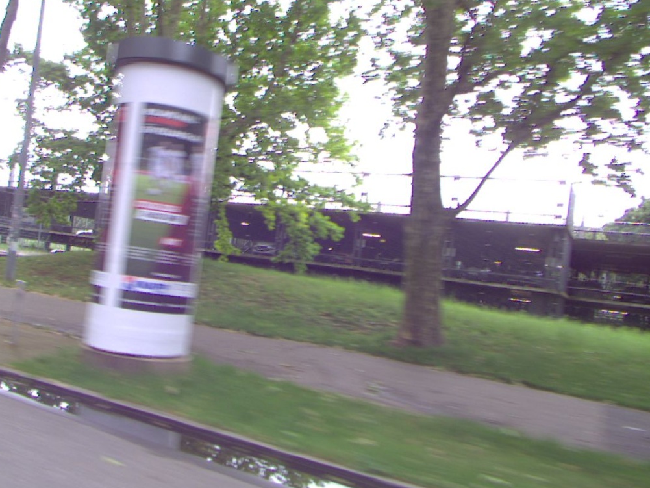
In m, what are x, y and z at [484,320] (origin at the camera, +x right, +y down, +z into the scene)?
(4.43, 2.10, 18.82)

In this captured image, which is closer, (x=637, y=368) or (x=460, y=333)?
(x=637, y=368)

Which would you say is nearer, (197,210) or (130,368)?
(130,368)

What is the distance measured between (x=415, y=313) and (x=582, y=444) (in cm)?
616

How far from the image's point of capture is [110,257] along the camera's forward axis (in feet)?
25.8

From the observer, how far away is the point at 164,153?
794cm

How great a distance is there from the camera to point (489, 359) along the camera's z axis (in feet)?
42.4

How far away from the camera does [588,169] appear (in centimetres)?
1649

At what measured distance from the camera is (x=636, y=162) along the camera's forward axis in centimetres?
1752

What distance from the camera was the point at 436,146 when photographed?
46.0 ft

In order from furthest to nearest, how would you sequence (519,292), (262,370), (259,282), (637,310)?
(637,310)
(519,292)
(259,282)
(262,370)

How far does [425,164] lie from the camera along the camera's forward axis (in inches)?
549

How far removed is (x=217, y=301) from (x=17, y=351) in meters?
9.71

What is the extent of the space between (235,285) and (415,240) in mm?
8211

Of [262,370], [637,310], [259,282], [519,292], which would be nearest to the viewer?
[262,370]

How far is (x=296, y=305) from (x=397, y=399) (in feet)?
30.6

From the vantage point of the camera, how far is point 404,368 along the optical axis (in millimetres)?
11922

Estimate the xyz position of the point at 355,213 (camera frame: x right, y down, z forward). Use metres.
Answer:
(1.36, -1.38, 30.65)

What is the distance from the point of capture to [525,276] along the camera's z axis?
1312 inches

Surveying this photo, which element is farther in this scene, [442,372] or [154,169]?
[442,372]

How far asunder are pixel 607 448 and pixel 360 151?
83.7 ft

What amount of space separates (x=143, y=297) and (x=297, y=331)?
285 inches

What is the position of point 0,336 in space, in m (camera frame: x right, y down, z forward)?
(-5.02, 1.38, 9.34)
